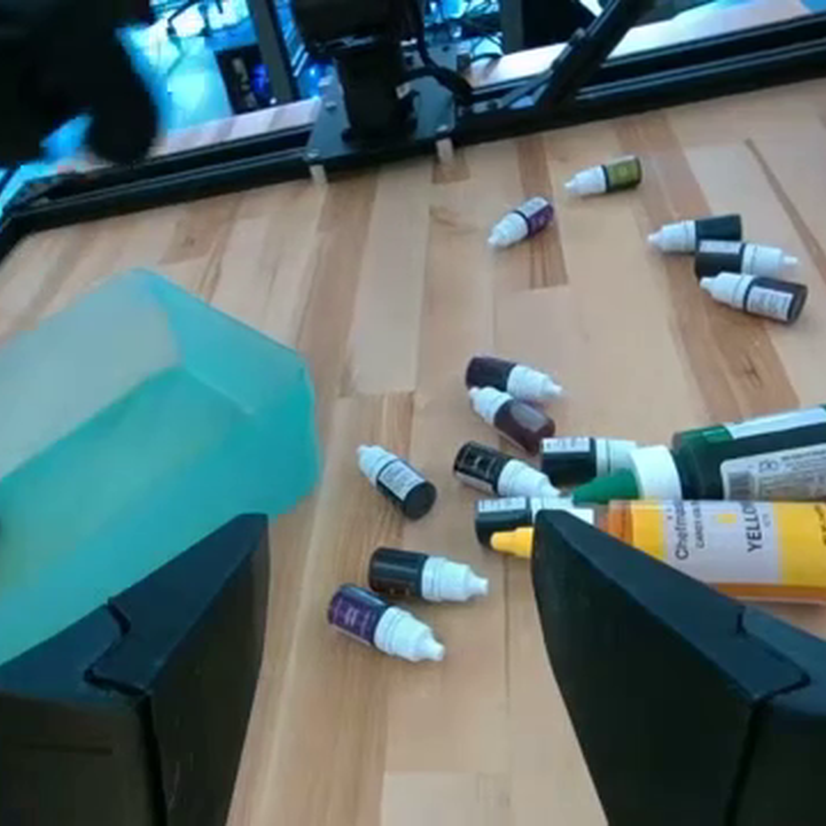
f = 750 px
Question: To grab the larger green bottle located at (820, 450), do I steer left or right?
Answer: right

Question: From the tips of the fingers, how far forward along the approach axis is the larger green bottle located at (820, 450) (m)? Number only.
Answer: 0.157

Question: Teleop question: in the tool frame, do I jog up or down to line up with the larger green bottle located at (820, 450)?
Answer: down

